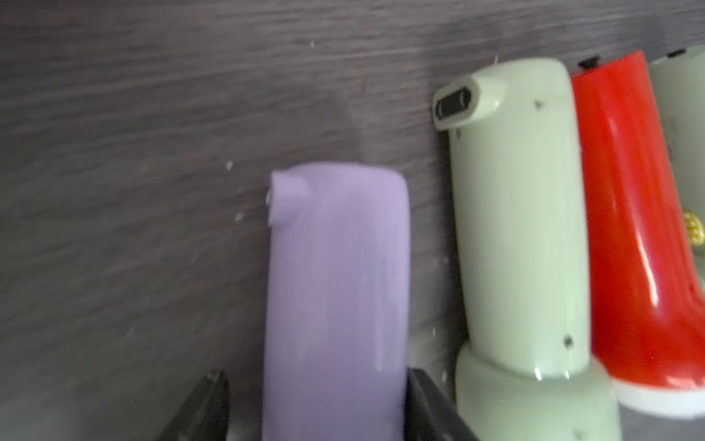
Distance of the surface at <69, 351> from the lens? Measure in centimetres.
~8.0 centimeters

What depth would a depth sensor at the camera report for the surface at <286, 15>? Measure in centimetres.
~9.8 centimeters

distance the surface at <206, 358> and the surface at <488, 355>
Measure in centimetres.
~8.4 centimeters

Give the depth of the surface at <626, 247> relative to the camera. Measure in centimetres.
~12.5 centimeters

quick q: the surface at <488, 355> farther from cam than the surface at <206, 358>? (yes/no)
yes

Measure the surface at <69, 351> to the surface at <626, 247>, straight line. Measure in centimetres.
~16.4 centimeters

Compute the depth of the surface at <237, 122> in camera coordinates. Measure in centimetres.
~9.4 centimeters

